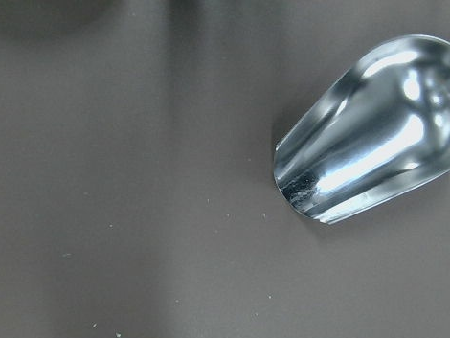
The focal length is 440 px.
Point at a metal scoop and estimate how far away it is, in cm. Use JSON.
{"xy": [398, 122], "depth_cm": 31.8}
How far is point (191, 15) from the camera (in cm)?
32.9
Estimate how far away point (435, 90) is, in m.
0.31
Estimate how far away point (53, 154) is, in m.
0.33
